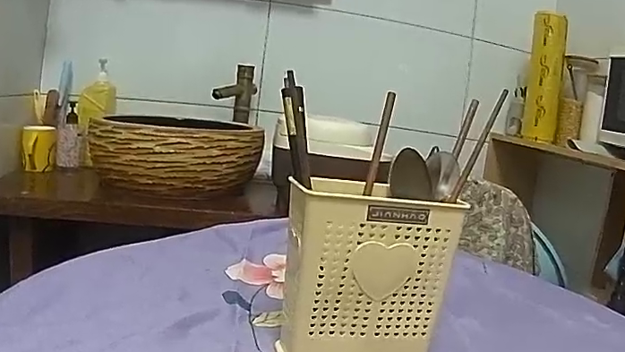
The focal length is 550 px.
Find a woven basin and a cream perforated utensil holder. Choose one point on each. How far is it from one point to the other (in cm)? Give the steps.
Woven basin: pixel (173, 152), depth ≈ 101.2 cm
Cream perforated utensil holder: pixel (372, 285), depth ≈ 43.3 cm
Gap in the image plane ≈ 32.4 cm
Depth gap = 101.2 − 43.3 = 57.9 cm
Straight-line distance = √(gap in the image plane² + depth gap²) = √(32.4² + 57.9²) = 66.3 cm
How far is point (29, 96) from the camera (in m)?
1.27
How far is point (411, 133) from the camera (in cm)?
150.8
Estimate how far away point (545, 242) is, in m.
1.27
